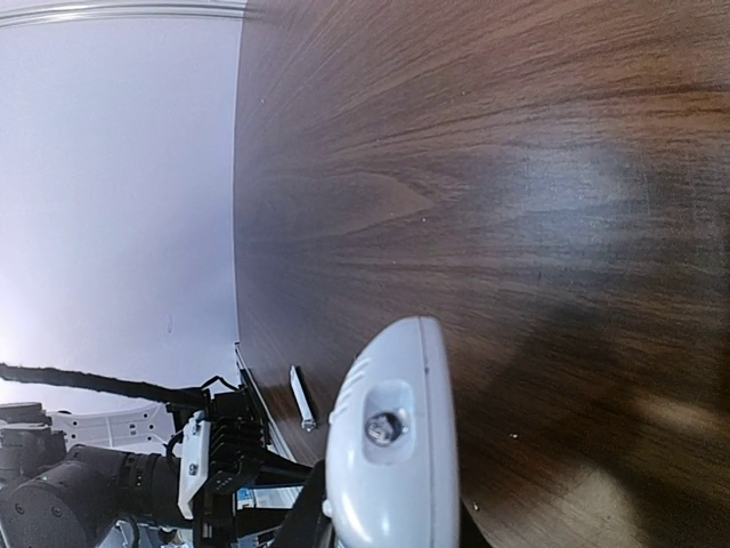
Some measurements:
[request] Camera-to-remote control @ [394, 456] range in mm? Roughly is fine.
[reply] It's 47 millimetres away.
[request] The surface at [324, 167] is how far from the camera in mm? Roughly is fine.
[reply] Maybe 247 millimetres.
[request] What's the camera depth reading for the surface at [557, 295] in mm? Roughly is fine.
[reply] 98 millimetres from the camera.
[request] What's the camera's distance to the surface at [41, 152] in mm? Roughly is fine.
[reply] Looks like 543 millimetres.
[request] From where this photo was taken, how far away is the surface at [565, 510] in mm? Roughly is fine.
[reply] About 92 millimetres from the camera.
